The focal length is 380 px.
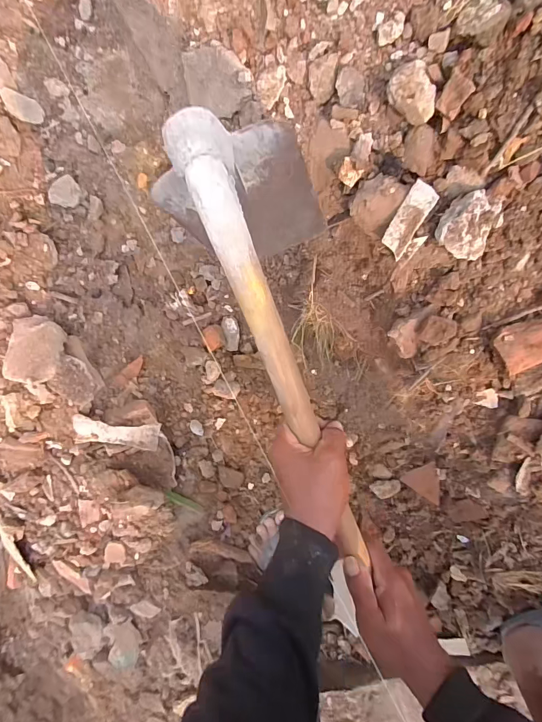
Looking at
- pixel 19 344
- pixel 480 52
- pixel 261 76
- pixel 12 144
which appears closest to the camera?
pixel 480 52

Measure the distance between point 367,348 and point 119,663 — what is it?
2.895 ft

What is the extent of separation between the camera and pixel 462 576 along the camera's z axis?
2.645 feet

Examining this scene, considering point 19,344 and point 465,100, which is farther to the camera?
point 19,344

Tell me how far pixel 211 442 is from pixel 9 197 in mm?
670

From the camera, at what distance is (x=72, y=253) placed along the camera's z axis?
2.676ft

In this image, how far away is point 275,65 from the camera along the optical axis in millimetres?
598

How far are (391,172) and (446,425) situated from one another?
46.1cm

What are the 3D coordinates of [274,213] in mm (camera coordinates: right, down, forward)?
(5, -199, 507)

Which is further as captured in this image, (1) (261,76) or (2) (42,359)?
(2) (42,359)

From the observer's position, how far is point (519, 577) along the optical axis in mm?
705

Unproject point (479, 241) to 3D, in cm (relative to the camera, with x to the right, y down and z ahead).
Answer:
(29.9, -17.2, 53.9)

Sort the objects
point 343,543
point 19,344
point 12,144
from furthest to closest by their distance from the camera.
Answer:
point 12,144
point 19,344
point 343,543

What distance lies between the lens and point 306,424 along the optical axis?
38.0 centimetres

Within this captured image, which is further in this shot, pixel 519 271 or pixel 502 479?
pixel 502 479

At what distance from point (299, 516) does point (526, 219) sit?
0.508 meters

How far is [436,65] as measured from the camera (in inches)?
20.68

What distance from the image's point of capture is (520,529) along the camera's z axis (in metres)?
0.702

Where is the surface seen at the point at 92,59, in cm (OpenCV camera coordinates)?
(-40.0, -67.7, 84.4)

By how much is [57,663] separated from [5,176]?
1.400m

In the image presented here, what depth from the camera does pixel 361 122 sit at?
57.9cm

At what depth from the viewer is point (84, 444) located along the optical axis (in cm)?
75.8

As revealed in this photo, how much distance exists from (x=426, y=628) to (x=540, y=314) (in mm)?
466
